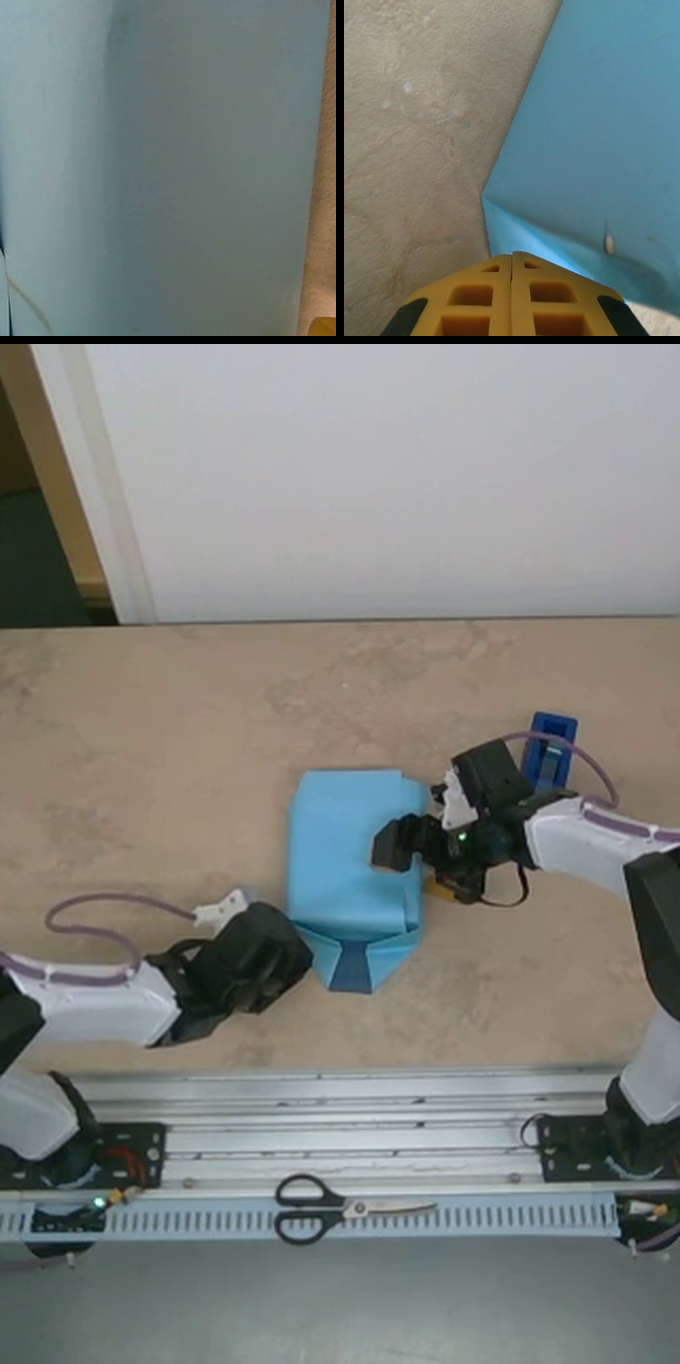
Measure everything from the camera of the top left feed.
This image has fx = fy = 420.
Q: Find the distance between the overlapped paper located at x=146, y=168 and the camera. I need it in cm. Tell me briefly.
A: Somewhere near 6.2 cm.
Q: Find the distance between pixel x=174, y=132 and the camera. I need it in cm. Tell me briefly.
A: Somewhere near 6.3 cm.
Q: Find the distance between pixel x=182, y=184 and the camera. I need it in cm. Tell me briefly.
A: Somewhere near 6.6 cm.
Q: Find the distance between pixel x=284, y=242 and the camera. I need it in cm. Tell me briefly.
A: Somewhere near 8.8 cm.
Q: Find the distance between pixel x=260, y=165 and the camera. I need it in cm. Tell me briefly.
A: Somewhere near 7.6 cm.
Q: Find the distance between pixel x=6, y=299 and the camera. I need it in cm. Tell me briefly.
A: Somewhere near 7.2 cm.
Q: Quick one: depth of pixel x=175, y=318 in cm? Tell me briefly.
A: It's about 7.1 cm away.
